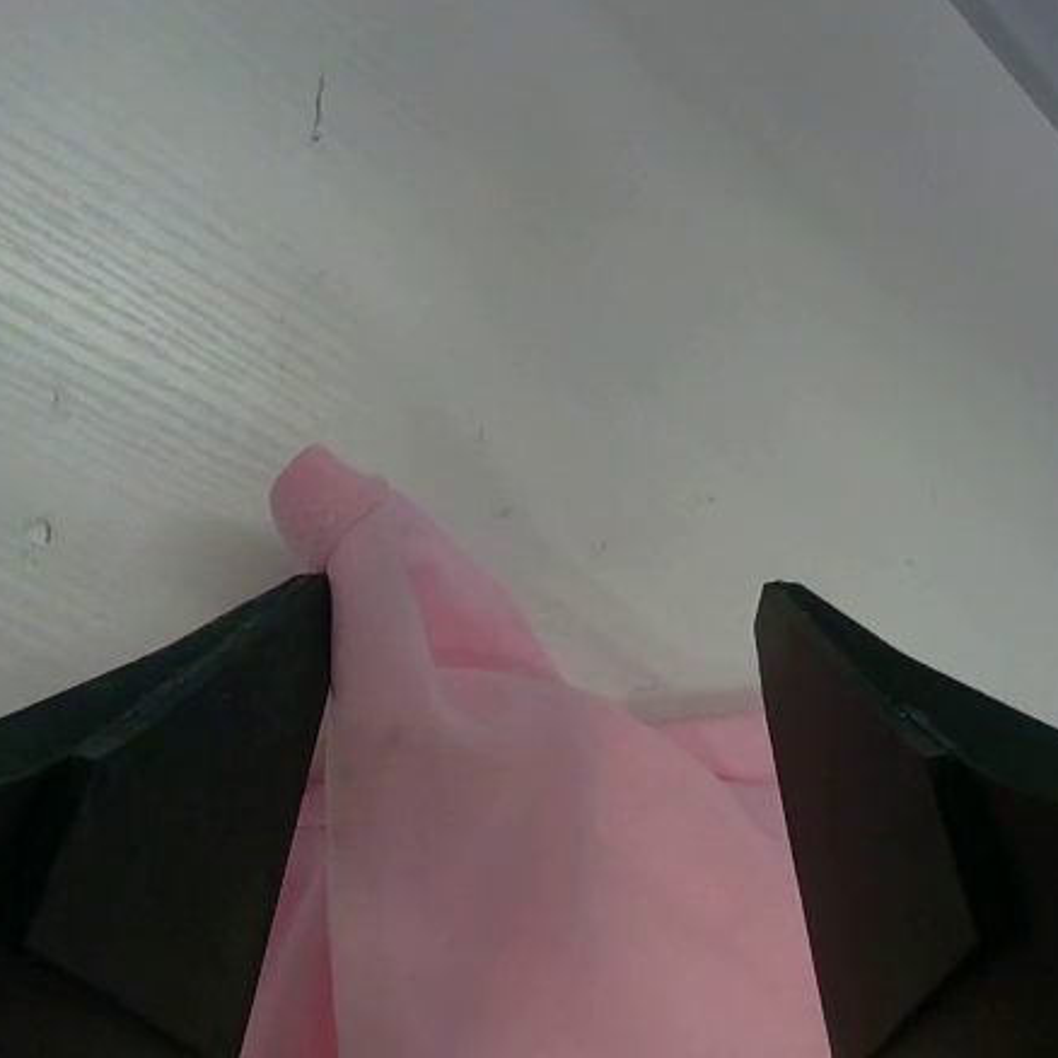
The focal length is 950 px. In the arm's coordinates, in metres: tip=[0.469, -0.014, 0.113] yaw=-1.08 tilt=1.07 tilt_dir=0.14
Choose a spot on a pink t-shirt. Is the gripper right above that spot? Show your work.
Pink t-shirt: pixel (515, 868)
Spot straight below the gripper: (358, 590)
Error right in the image ~ 0.049 m
Error up in the image ~ -0.076 m
Image right, in the arm's axes = (cos(yaw), sin(yaw)) = (cos(-1.08), sin(-1.08)) = (0.471, -0.882)
Image up, in the arm's axes = (-sin(yaw), cos(yaw)) = (0.882, 0.471)
Move = error right * image right + error up * image up = 0.049 * (0.471, -0.882) + (-0.076) * (0.882, 0.471) = (-0.044, -0.079) m
Target = tip + move = (0.469, -0.014) + (-0.044, -0.079) = (0.425, -0.093) m
Distance to move = sqrt((-0.044)**2 + (-0.079)**2) = 0.090 m
Lined up (within 0.02 m)? 0.090 >= 0.02, so no
